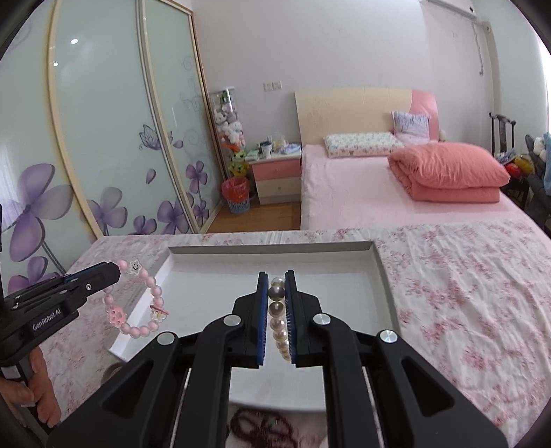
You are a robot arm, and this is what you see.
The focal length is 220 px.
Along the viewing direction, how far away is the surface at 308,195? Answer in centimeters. 116.8 centimeters from the camera.
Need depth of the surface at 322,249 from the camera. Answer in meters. Depth: 0.287 meters.
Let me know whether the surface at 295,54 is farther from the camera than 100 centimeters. Yes
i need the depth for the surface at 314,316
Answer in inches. 3.0 inches or so.
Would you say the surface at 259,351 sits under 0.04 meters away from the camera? No
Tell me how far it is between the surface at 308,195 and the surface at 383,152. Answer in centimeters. Just about 84.0 centimeters.
